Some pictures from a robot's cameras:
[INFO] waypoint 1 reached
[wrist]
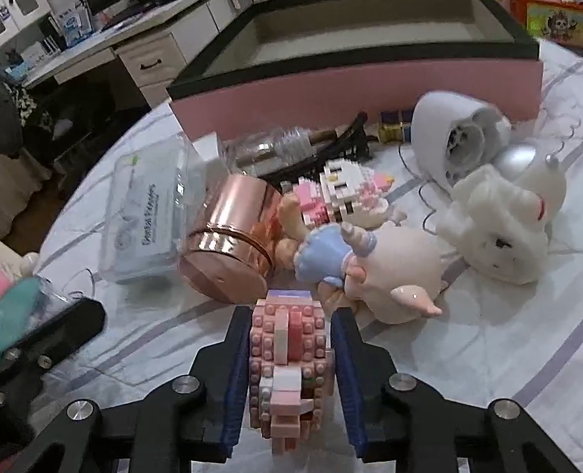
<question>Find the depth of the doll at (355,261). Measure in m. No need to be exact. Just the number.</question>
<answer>0.14</answer>
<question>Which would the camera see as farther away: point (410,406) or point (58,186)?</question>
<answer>point (58,186)</answer>
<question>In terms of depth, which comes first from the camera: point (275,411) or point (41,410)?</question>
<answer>point (275,411)</answer>
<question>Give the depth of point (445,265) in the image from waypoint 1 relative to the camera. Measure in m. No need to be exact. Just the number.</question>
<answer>0.15</answer>
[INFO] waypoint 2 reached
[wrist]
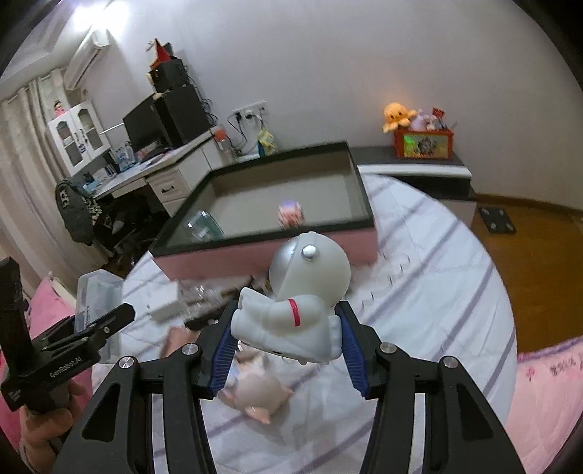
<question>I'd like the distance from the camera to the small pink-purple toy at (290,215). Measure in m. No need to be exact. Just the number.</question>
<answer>0.23</answer>
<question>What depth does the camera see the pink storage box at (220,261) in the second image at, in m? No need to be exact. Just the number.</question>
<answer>0.25</answer>
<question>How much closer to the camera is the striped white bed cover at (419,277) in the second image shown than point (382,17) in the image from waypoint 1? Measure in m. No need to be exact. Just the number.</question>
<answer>0.17</answer>
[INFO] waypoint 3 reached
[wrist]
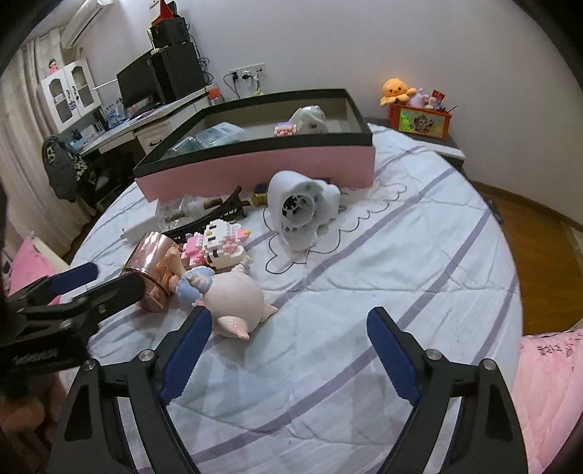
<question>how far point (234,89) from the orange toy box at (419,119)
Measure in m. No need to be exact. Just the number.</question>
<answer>1.12</answer>
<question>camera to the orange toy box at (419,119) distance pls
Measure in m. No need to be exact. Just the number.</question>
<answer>0.84</answer>
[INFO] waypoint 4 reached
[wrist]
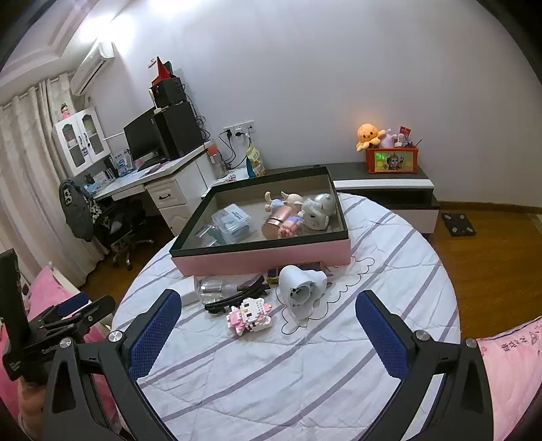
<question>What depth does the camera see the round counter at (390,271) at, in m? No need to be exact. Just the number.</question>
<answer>0.24</answer>
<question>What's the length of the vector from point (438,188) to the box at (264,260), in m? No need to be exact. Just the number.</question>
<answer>1.59</answer>
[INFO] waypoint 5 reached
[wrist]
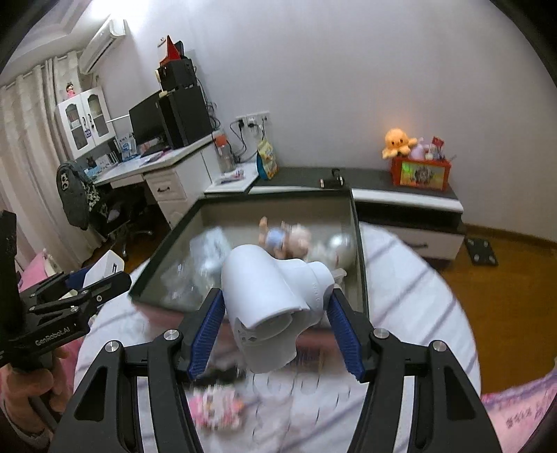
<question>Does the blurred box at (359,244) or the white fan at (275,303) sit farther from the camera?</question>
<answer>blurred box</answer>
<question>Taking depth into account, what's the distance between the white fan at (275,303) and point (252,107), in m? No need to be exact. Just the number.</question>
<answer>1.40</answer>
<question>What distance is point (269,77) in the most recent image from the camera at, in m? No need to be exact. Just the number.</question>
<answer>1.01</answer>
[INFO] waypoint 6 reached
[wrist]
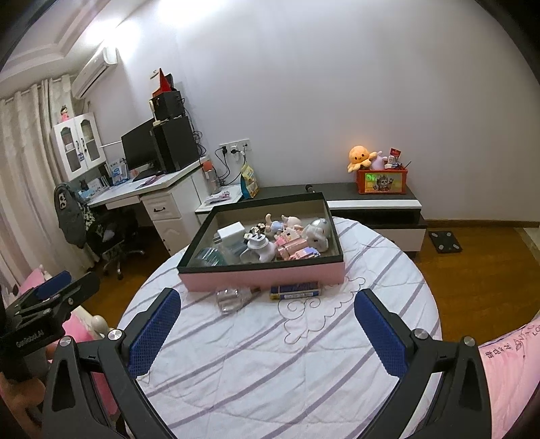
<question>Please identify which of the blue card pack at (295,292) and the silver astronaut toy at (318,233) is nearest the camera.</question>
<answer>blue card pack</answer>
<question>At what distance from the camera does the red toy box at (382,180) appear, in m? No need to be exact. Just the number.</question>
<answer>1.09</answer>
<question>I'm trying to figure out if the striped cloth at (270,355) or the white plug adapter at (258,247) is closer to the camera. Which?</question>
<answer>striped cloth</answer>
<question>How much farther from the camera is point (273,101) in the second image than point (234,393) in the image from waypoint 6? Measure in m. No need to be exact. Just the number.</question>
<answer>0.95</answer>
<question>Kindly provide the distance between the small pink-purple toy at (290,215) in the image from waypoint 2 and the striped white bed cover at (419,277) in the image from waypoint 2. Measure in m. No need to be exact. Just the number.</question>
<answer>0.15</answer>
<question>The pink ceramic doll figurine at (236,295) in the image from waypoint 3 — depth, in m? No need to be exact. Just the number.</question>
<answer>0.12</answer>
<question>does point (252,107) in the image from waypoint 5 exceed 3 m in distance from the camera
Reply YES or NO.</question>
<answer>NO</answer>
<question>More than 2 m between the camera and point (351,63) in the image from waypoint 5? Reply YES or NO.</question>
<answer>NO</answer>
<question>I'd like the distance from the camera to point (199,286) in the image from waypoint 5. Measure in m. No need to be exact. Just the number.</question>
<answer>0.26</answer>
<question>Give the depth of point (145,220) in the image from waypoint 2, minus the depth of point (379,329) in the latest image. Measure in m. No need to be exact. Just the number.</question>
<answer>1.58</answer>
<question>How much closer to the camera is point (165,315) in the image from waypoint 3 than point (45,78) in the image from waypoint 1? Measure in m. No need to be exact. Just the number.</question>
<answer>1.19</answer>
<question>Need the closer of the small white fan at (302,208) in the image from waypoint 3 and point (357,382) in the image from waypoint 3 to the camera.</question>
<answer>point (357,382) in the image from waypoint 3</answer>
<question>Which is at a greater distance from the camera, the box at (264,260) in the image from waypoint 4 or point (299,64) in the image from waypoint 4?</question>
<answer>point (299,64) in the image from waypoint 4</answer>
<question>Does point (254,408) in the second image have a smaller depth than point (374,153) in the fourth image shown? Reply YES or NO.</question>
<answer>YES</answer>
